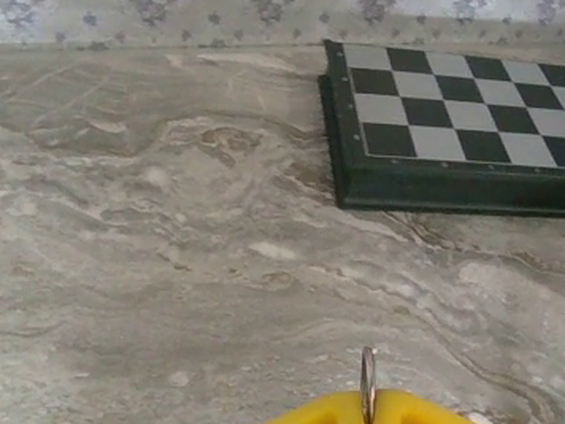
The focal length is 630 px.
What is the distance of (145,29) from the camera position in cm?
62.0

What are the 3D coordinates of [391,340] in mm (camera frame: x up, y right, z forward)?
(-83, 71, 399)

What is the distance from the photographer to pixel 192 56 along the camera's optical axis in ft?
1.984

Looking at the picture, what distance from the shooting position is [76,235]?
1.429ft

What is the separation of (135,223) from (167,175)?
0.054 metres

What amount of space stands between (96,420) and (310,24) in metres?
0.456

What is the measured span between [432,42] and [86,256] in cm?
47.4

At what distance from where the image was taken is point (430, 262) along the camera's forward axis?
450mm

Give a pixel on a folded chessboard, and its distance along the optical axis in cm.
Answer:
(516, 124), 51.5 cm

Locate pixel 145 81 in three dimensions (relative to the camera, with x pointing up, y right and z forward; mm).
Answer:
(116, -120, 567)

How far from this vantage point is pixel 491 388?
38.1cm

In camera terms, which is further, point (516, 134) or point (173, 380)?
point (516, 134)

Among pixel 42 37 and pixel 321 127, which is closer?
pixel 321 127

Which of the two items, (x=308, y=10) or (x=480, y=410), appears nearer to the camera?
(x=480, y=410)

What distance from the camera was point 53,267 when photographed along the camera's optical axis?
1.362ft

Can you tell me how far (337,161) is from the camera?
49.3cm

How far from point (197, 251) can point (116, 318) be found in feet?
0.233

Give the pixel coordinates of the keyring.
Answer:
(367,370)

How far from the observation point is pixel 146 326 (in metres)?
0.392
